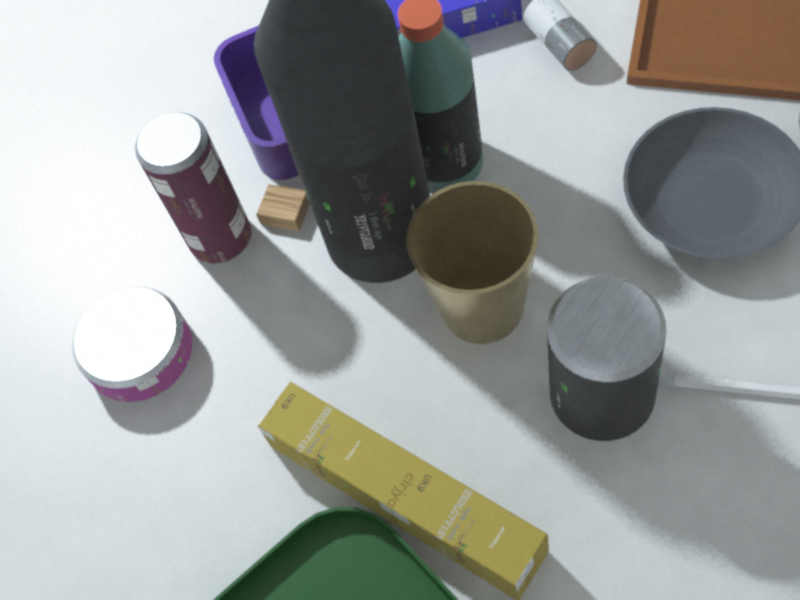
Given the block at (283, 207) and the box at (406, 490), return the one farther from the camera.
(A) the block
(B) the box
(A)

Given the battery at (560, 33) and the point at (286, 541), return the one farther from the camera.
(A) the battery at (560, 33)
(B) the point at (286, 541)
(A)

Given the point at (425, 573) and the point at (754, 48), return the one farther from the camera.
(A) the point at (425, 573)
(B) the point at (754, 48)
(B)

